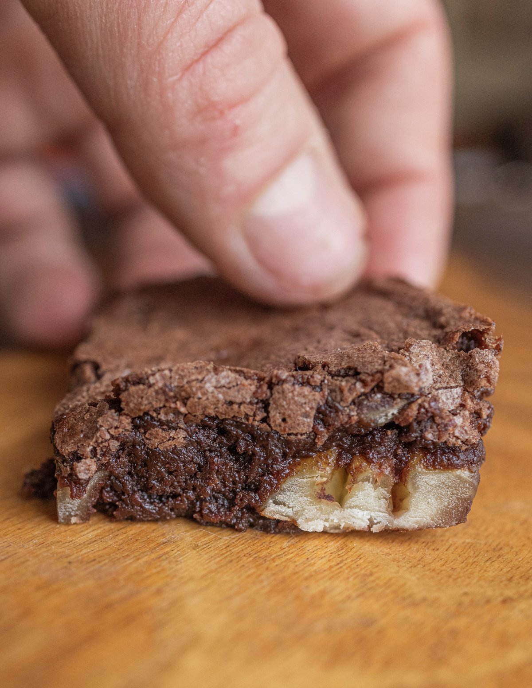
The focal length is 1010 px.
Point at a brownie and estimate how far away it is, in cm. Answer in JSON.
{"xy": [279, 411], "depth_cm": 11.4}
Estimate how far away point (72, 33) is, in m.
0.120
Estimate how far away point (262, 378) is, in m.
0.115
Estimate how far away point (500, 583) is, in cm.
11.3
